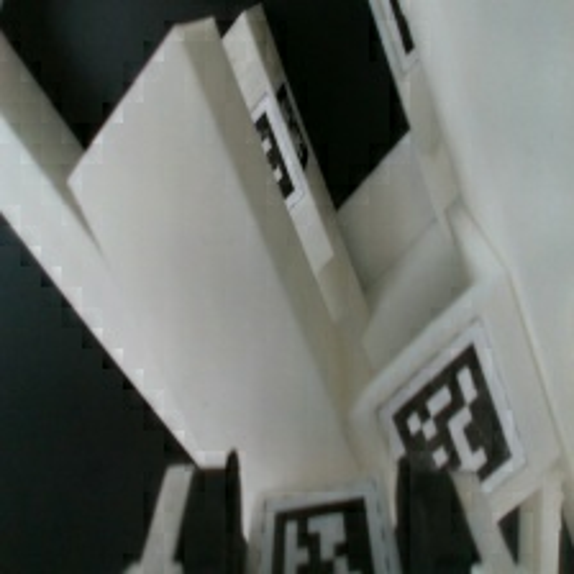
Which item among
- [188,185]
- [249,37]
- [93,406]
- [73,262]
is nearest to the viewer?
[188,185]

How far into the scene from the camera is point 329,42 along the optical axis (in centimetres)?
17.0

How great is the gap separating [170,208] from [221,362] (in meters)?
0.02

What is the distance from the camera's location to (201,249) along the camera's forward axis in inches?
3.41

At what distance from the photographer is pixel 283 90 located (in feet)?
0.53

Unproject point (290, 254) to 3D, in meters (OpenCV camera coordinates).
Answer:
(0.000, -0.004, 0.097)

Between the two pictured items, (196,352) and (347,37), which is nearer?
(196,352)

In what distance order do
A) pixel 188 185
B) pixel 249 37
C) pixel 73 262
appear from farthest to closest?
1. pixel 73 262
2. pixel 249 37
3. pixel 188 185

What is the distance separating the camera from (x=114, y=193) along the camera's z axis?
3.34 inches

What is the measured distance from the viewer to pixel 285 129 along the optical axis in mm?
153

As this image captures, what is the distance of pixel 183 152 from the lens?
0.270ft

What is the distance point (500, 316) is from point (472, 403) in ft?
0.04

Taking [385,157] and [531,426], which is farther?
[385,157]

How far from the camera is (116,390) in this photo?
209mm

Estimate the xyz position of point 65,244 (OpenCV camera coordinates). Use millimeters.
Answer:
(-92, -9, 166)

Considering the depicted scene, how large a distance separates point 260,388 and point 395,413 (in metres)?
0.03

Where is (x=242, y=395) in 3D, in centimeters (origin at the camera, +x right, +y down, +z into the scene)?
(-1.1, 1.5, 9.3)

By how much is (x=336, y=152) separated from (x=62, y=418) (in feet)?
0.53

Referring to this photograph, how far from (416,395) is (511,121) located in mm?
37

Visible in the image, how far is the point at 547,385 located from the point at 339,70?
11.0 centimetres

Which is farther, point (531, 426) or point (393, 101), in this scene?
point (393, 101)

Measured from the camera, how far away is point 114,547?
0.23 m

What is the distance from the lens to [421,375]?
0.09 metres
